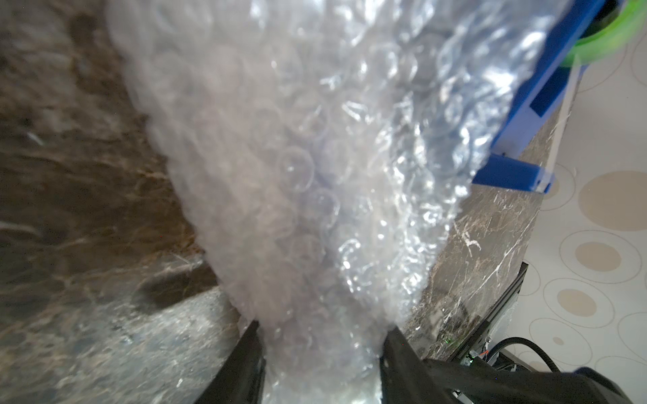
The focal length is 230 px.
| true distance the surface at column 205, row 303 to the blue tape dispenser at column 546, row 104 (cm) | 21.6 |
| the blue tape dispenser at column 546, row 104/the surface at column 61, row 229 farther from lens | blue tape dispenser at column 546, row 104 |
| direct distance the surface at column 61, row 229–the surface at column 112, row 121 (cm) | 3.5 |
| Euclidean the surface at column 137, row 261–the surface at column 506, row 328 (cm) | 81.4 |
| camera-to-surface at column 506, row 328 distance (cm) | 59.7 |
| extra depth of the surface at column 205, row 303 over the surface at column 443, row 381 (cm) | 4.1 |
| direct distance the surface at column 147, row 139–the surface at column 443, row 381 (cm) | 11.5 |
